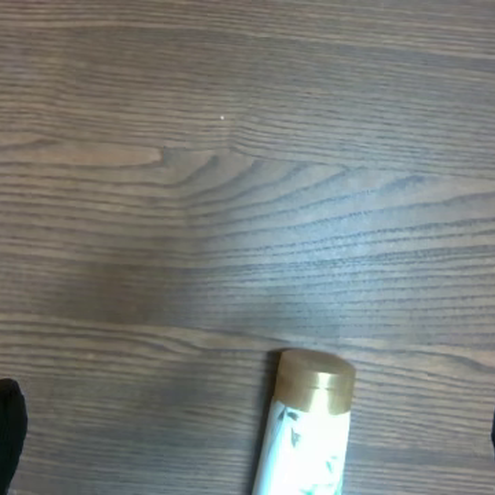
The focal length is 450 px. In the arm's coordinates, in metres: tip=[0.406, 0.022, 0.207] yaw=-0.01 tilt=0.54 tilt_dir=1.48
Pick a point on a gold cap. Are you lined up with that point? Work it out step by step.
Gold cap: at (314, 376)
Where the gripper would land: (238, 323)
Gap right in the image ≈ 0.044 m
Gap up in the image ≈ -0.027 m
Image right, in the arm's axes = (cos(yaw), sin(yaw)) = (cos(-0.01), sin(-0.01)) = (1.000, -0.010)
Image up, in the arm's axes = (-sin(yaw), cos(yaw)) = (0.010, 1.000)
Move = gap right · image right + gap up · image up = 0.044 · (1.000, -0.010) + (-0.027) · (0.010, 1.000) = (0.044, -0.027) m
New position = tip + move = (0.406, 0.022) + (0.044, -0.027) = (0.450, -0.005) m
Distance to move = √(0.044² + (-0.027)²) = 0.052 m
Lined up (within 0.02 m)? 0.052 ≥ 0.02, so no
